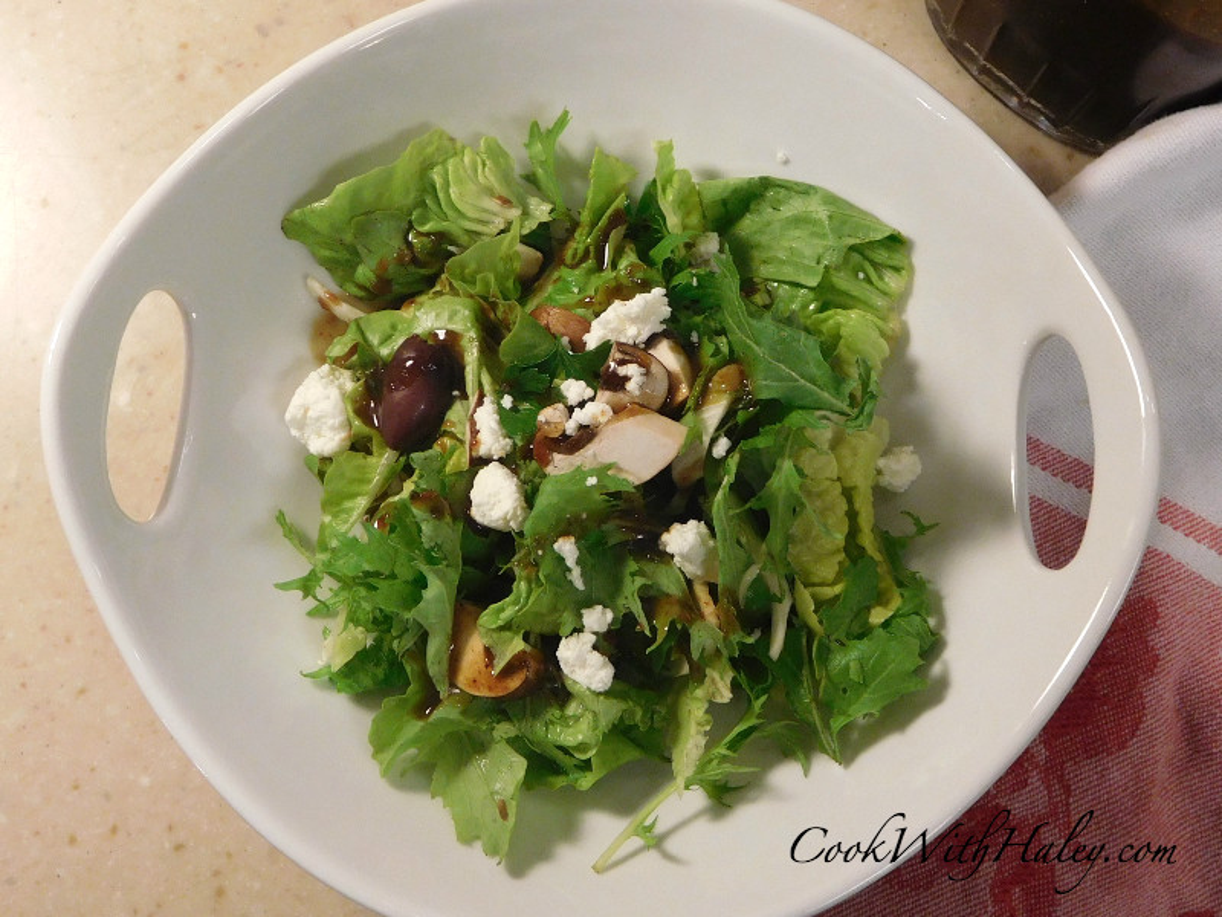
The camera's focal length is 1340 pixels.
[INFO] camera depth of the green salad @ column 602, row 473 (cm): 27.7
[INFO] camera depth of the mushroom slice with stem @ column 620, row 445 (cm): 28.3
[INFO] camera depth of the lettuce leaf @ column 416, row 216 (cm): 31.4
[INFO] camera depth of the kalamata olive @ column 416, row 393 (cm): 29.7
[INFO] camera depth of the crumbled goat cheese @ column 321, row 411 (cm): 30.5
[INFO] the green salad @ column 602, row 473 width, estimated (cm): 14.8
